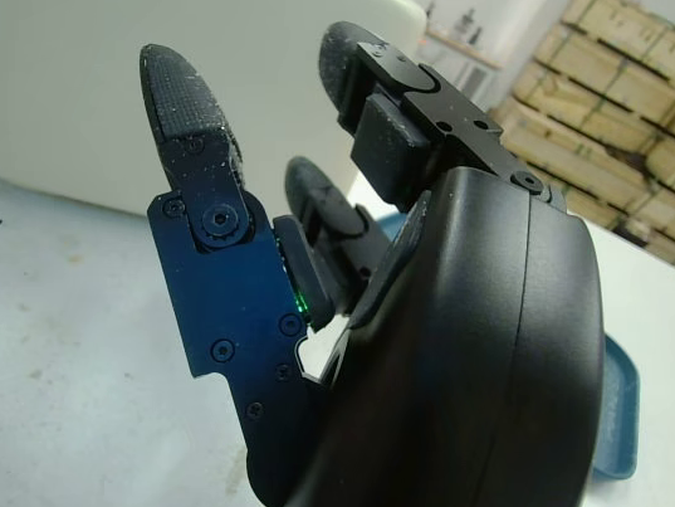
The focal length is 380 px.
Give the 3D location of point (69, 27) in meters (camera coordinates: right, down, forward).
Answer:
(-0.120, -0.101, 0.165)

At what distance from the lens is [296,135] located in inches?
8.08

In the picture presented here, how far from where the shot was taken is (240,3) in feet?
0.539

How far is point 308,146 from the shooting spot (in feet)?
0.688

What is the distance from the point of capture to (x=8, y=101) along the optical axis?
183 mm

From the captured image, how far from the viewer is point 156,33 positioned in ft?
0.557

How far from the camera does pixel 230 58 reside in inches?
7.01

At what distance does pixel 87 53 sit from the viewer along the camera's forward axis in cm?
17.2

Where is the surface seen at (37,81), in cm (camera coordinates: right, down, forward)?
(-14.5, -8.3, 17.8)

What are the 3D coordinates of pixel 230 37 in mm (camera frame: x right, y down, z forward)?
(-49, -99, 172)

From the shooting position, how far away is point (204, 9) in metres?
0.165

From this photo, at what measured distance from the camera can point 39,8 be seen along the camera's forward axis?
0.160m
